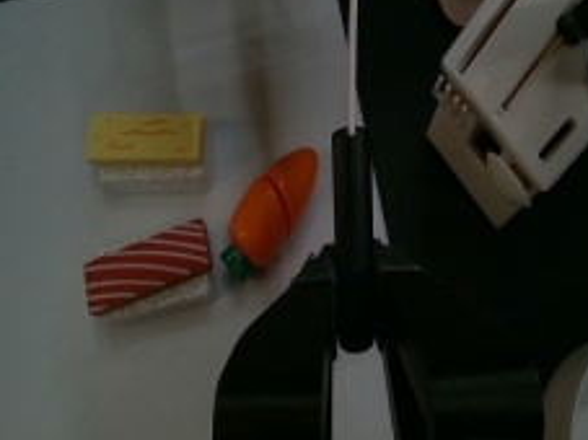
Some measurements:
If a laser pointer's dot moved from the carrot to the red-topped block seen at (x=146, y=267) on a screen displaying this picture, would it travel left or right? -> left
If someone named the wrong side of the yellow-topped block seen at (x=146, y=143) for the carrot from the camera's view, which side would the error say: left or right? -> left
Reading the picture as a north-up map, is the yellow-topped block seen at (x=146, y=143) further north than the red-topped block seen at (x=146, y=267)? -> yes
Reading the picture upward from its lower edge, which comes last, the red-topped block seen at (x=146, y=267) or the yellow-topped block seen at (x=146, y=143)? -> the yellow-topped block
